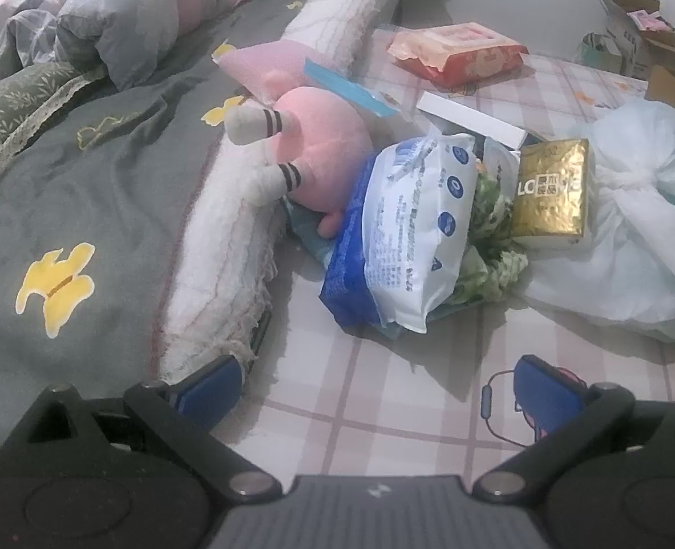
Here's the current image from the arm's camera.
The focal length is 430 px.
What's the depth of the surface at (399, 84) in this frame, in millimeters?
501mm from the camera.
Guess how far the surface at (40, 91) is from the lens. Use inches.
I'd say 16.2in.
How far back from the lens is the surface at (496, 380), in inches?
Maybe 9.6in.
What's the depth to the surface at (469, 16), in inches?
64.8in.
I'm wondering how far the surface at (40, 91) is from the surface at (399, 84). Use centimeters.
I'd say 47.6cm.
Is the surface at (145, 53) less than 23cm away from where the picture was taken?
no
